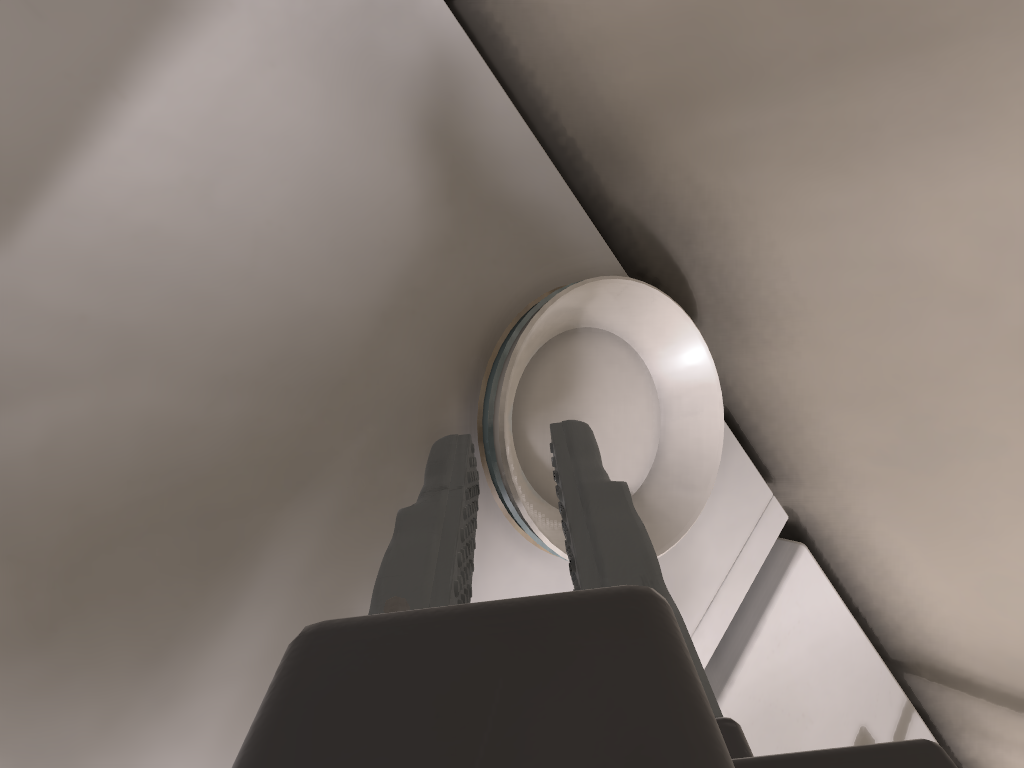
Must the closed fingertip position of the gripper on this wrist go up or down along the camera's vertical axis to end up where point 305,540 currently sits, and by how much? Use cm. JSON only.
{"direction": "down", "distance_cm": 2.8}

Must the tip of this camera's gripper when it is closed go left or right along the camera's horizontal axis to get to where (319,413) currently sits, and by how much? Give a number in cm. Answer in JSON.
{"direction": "left", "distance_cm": 6.0}

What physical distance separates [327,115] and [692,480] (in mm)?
179

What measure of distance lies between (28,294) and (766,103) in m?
0.212

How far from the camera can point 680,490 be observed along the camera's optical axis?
22.4 cm

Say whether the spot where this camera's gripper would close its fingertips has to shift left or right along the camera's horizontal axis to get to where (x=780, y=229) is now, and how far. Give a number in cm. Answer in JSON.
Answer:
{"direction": "right", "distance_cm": 9.5}

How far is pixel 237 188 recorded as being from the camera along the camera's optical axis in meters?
0.173

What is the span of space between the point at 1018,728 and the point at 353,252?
1.490 feet

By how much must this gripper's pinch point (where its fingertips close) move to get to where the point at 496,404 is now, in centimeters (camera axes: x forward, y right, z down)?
(1.8, -0.5, -1.4)

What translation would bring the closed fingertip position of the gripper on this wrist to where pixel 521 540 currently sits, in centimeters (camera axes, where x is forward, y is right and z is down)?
(5.5, 0.3, 3.9)

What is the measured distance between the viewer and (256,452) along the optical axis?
0.175 metres

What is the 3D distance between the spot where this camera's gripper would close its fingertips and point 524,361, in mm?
40

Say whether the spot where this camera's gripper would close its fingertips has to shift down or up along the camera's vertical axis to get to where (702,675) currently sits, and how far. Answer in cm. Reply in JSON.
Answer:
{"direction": "down", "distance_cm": 1.8}

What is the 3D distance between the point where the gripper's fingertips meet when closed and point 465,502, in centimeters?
3.5

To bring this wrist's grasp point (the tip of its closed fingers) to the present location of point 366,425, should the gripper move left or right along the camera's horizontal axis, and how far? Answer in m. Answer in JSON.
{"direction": "left", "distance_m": 0.048}

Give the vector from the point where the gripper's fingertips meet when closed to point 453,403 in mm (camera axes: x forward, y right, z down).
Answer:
(41, -21, -13)

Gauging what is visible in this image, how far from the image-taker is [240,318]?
0.173m

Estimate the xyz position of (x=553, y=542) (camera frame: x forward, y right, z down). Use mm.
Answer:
(185, 13, 49)

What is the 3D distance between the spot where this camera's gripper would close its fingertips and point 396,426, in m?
0.049

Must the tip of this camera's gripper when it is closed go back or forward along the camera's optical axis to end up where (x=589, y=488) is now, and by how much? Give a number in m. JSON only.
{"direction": "back", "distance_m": 0.042}
